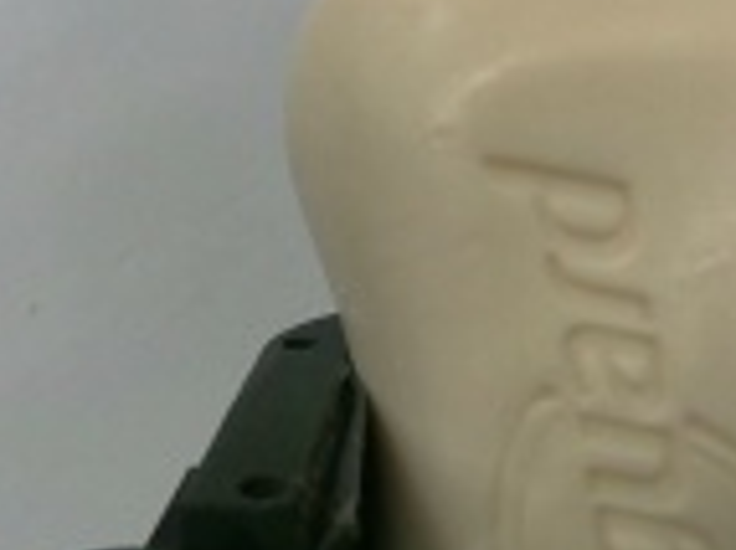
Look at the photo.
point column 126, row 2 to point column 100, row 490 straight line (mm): 76
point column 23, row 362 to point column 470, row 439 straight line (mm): 113
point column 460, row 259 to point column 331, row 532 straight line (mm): 21
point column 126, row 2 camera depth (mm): 183
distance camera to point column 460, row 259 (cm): 7.9
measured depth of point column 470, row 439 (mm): 81
